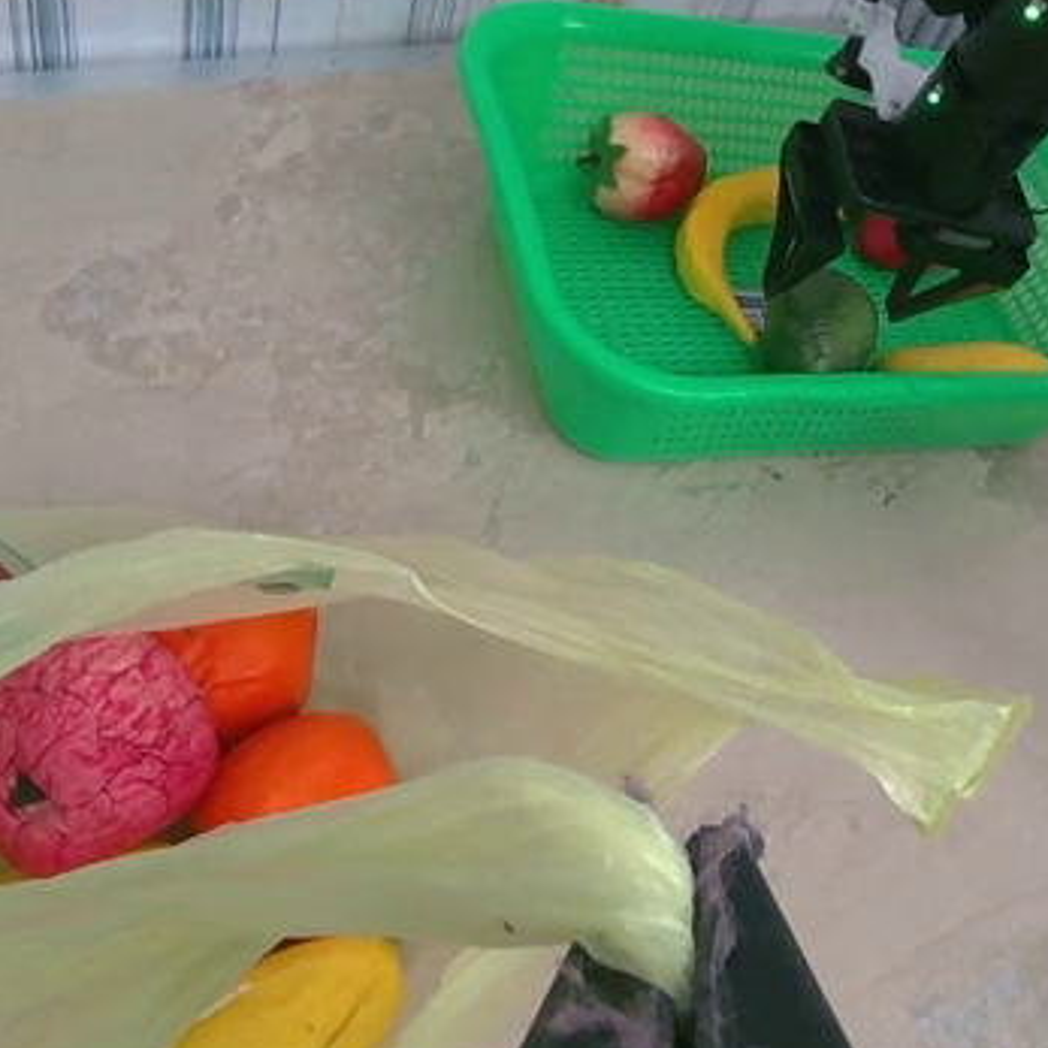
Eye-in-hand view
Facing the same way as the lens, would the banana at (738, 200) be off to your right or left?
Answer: right
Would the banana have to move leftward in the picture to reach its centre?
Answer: yes
